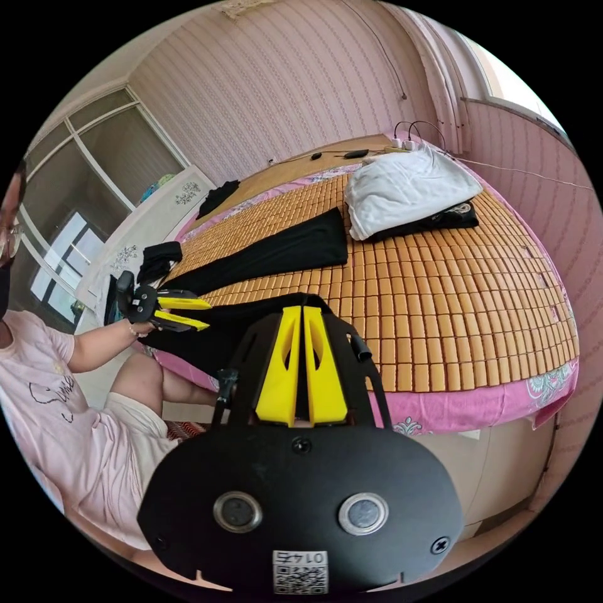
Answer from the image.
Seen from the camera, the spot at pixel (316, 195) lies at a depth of 55.8 centimeters.
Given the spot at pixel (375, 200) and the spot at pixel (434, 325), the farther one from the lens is the spot at pixel (375, 200).
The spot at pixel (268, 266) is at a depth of 42.5 centimeters.
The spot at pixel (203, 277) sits 57.0 centimeters from the camera.
